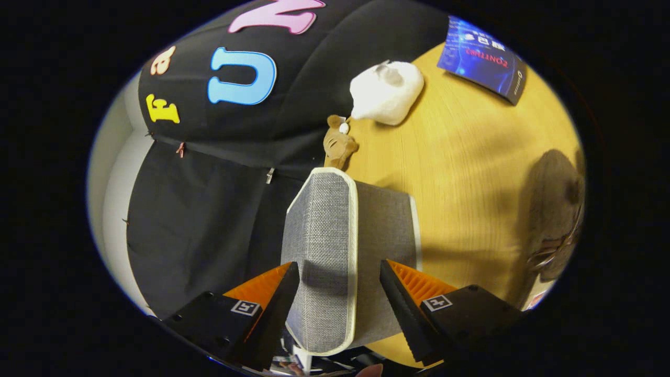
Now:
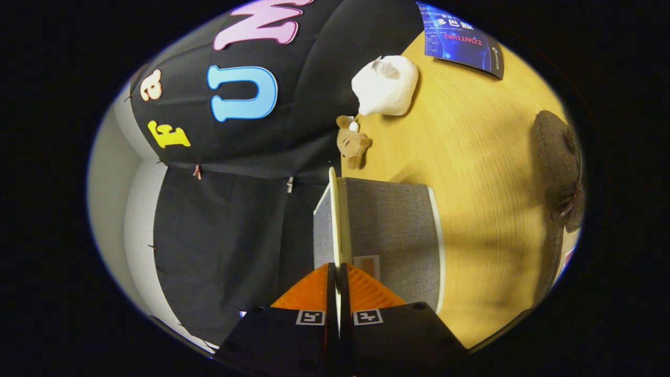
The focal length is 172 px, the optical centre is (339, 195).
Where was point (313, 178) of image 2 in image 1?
[294, 172]
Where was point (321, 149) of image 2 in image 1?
[307, 145]
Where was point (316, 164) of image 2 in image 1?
[300, 159]
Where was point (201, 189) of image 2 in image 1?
[181, 168]
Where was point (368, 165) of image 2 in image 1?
[350, 169]
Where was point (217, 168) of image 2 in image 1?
[200, 148]
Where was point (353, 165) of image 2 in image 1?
[335, 167]
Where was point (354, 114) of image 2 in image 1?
[346, 115]
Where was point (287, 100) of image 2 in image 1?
[283, 90]
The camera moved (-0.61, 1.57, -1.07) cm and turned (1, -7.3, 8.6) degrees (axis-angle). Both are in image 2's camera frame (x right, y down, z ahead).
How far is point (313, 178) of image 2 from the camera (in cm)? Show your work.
In image 1: (294, 172)
Lens distortion: small
With the camera's turn undone = (294, 172) rotated by (-1, 7.3, -8.6) degrees = (314, 181)
Disparity in y = 181 - 178 = 3 px, too small to triangulate
Depth by eye: about 110.3 cm
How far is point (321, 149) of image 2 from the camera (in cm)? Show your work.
In image 1: (307, 145)
Lens distortion: too large to triangulate
Depth by eye: about 95.3 cm
